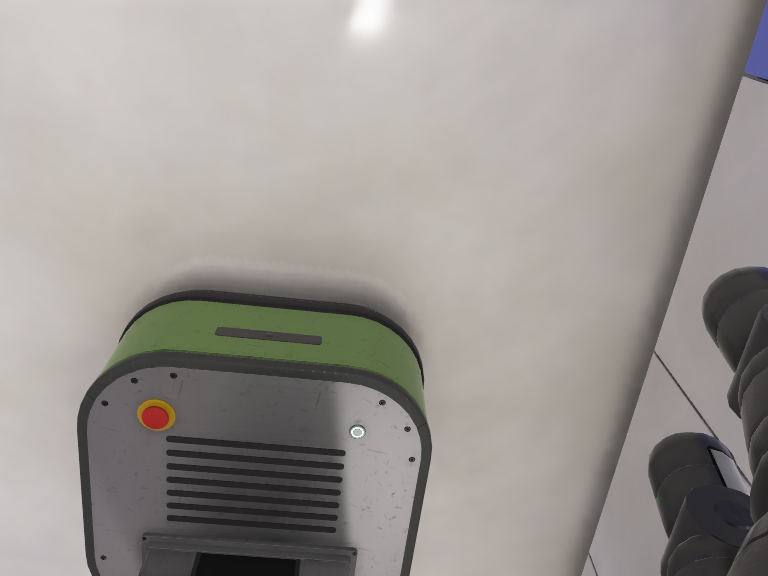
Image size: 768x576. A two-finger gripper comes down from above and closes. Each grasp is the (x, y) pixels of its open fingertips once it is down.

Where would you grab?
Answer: [[136, 406], [177, 422]]

